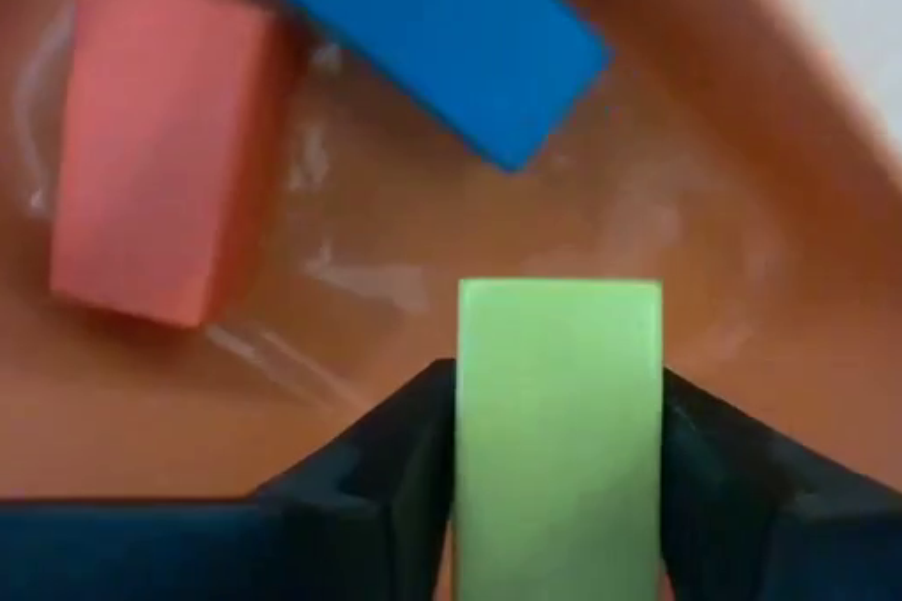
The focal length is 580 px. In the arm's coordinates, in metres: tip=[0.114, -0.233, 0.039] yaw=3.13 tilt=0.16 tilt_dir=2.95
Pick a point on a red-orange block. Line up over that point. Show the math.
Red-orange block: at (183, 71)
Going straight down, the gripper lands at: (548, 387)
Error right in the picture ≈ -0.063 m
Error up in the picture ≈ 0.056 m
Picture right, in the arm's axes = (cos(yaw), sin(yaw)) = (cos(3.13), sin(3.13)) = (-1.000, 0.012)
Picture up, in the arm's axes = (-sin(yaw), cos(yaw)) = (-0.012, -1.000)
Move = error right × picture right + error up × picture up = -0.063 × (-1.000, 0.012) + 0.056 × (-0.012, -1.000) = (0.062, -0.057) m
Target = tip + move = (0.114, -0.233) + (0.062, -0.057) = (0.176, -0.290) m
Distance to move = √(0.062² + (-0.057)²) = 0.084 m
Already lined up (within 0.02 m)? 0.084 ≥ 0.02, so no
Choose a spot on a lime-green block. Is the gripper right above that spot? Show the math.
Lime-green block: at (559, 336)
Going straight down, the gripper lands at: (548, 387)
Error right in the picture ≈ -0.004 m
Error up in the picture ≈ 0.021 m
Picture right, in the arm's axes = (cos(yaw), sin(yaw)) = (cos(3.13), sin(3.13)) = (-1.000, 0.012)
Picture up, in the arm's axes = (-sin(yaw), cos(yaw)) = (-0.012, -1.000)
Move = error right × picture right + error up × picture up = -0.004 × (-1.000, 0.012) + 0.021 × (-0.012, -1.000) = (0.004, -0.021) m
Target = tip + move = (0.114, -0.233) + (0.004, -0.021) = (0.118, -0.254) m
Distance to move = √(0.004² + (-0.021)²) = 0.021 m
Lined up (within 0.02 m)? 0.021 ≥ 0.02, so no
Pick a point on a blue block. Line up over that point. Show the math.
Blue block: at (466, 29)
Going straight down, the gripper lands at: (548, 387)
Error right in the picture ≈ -0.013 m
Error up in the picture ≈ 0.063 m
Picture right, in the arm's axes = (cos(yaw), sin(yaw)) = (cos(3.13), sin(3.13)) = (-1.000, 0.012)
Picture up, in the arm's axes = (-sin(yaw), cos(yaw)) = (-0.012, -1.000)
Move = error right × picture right + error up × picture up = -0.013 × (-1.000, 0.012) + 0.063 × (-0.012, -1.000) = (0.012, -0.063) m
Target = tip + move = (0.114, -0.233) + (0.012, -0.063) = (0.126, -0.296) m
Distance to move = √(0.012² + (-0.063)²) = 0.064 m
Already lined up (within 0.02 m)? 0.064 ≥ 0.02, so no
